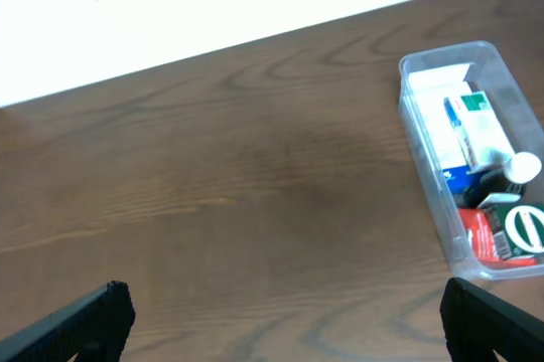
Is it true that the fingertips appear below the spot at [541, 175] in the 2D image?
yes
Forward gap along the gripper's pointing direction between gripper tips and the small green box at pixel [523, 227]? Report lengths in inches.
approximately 9.6 inches
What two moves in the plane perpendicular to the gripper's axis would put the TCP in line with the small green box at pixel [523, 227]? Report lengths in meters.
0.285 meters to the right / 0.142 meters down
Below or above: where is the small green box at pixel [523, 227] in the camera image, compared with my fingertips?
above
